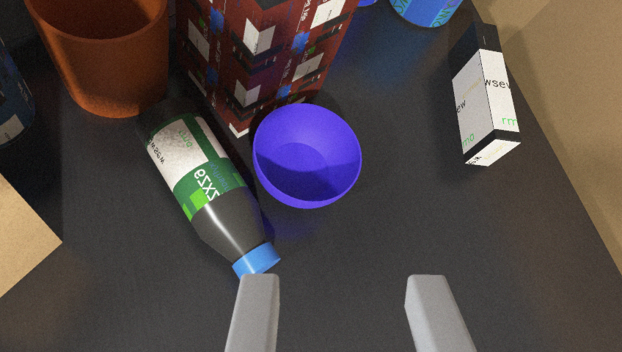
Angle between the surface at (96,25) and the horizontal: 87°
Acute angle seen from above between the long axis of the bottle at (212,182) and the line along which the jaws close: 55°
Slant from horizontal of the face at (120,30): 87°
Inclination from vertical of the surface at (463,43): 0°
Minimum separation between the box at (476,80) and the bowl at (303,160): 11.7 cm
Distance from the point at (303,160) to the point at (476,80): 17.5 cm
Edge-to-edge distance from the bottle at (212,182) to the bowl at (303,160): 1.0 cm
